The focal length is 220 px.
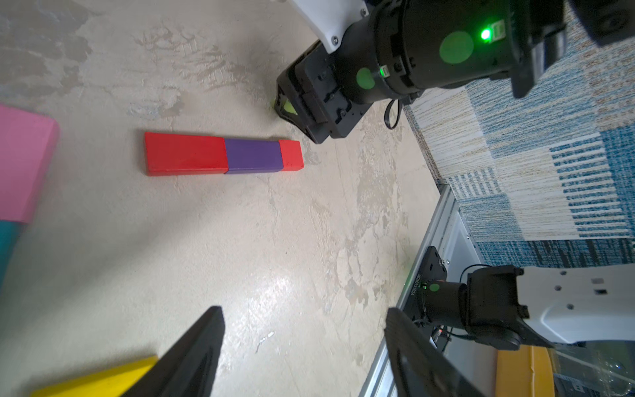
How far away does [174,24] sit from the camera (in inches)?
8.06

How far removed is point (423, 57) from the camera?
0.134 m

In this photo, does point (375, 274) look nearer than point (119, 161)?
No

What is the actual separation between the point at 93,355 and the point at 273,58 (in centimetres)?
29.8

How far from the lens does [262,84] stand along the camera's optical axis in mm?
255

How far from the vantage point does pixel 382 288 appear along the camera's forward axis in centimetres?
32.7

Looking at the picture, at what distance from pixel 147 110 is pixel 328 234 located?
0.217 metres

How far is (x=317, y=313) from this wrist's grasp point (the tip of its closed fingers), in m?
0.170

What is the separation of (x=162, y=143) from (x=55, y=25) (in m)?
0.099

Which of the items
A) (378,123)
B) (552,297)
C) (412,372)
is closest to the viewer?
(412,372)

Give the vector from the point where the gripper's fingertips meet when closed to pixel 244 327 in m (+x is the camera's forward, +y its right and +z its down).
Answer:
(0.100, -0.056, 0.060)

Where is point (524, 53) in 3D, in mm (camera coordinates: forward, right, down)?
(104, 102, -61)

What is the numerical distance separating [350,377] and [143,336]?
225 millimetres

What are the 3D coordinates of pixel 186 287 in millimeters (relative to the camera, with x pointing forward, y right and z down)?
(173, -94, 69)

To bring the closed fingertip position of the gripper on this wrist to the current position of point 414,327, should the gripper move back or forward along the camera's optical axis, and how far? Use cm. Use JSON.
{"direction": "back", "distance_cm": 1.7}

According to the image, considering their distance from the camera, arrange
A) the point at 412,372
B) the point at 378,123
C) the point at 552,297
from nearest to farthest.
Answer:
the point at 412,372
the point at 552,297
the point at 378,123

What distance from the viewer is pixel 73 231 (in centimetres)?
14.0

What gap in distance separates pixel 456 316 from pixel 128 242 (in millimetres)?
405

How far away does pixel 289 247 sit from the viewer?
0.786 feet

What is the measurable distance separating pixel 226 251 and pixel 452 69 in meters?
0.205

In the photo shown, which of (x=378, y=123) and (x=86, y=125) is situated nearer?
(x=86, y=125)

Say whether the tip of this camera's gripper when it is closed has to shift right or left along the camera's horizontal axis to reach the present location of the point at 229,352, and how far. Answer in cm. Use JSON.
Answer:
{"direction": "left", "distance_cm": 6.5}

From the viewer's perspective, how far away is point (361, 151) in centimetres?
36.1

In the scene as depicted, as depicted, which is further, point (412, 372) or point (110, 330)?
point (110, 330)

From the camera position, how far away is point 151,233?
0.543ft

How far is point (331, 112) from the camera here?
0.186m

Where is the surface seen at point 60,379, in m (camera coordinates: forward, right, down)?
(0.127, -0.142, 0.100)
